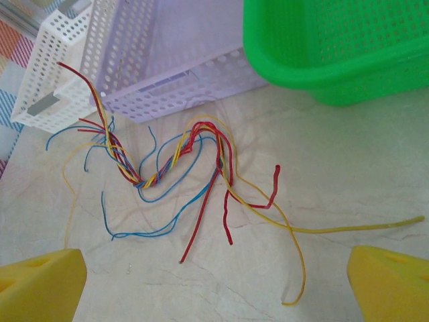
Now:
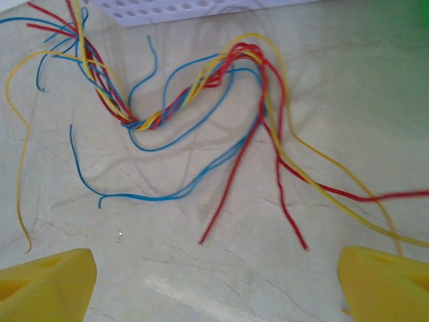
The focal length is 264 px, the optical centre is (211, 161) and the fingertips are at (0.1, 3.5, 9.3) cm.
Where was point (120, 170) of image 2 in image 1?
[132, 219]
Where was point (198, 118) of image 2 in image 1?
[181, 174]
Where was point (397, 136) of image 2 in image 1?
[305, 166]
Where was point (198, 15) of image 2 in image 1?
[180, 110]
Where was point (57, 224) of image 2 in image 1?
[88, 266]
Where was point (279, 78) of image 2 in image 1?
[227, 140]
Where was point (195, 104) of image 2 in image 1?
[179, 165]
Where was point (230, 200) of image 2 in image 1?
[202, 229]
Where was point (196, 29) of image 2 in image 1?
[180, 118]
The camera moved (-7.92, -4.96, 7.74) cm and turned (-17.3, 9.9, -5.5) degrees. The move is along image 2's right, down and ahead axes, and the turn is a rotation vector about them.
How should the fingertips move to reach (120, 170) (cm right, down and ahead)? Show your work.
Match in image 1: (132, 219)
Lens distortion: small
Corrected for the turn = (132, 219) rotated by (17.3, -9.9, 5.5) degrees = (79, 129)
Shift in x = 79 - 120 = -41 px
Pixels from centre = 79 - 211 = -132 px
Depth = (focal length · move right - pixels from centre · move ahead) / shift = (264 · (-7.92) - (-132) · 7.74) / (-41) = (-2090.88 - (-1021.68)) / (-41) = -1069.2 / (-41) = 26.1 cm
Right of the camera = (x - centre x) · depth / focal length = (120 - 211) · 26.1 / 264 = -9.0 cm
Down from the camera = (y - centre y) · depth / focal length = (170 - 161) · 26.1 / 264 = 0.9 cm
Offset = (right, down, depth) - fingertips = (-9.0, 0.9, 26.1) - (0.1, 3.5, 9.3) = (-9.1, -2.6, 16.8) cm
Between the fingers? no
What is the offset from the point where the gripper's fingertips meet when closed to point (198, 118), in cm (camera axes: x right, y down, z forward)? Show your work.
Match in image 1: (181, 174)
Lens distortion: small
Corrected for the turn = (181, 174) rotated by (17.3, -9.9, 5.5) degrees = (134, 86)
Shift in x = 134 - 198 = -64 px
Pixels from centre = 134 - 211 = -77 px
Depth = (focal length · move right - pixels from centre · move ahead) / shift = (264 · (-7.92) - (-77) · 7.74) / (-64) = (-2090.88 - (-595.98)) / (-64) = -1494.9 / (-64) = 23.4 cm
Right of the camera = (x - centre x) · depth / focal length = (198 - 211) · 23.4 / 264 = -1.2 cm
Down from the camera = (y - centre y) · depth / focal length = (118 - 161) · 23.4 / 264 = -3.8 cm
Offset = (right, down, depth) - fingertips = (-1.2, -3.8, 23.4) - (0.1, 3.5, 9.3) = (-1.3, -7.3, 14.1) cm
Between the fingers? no
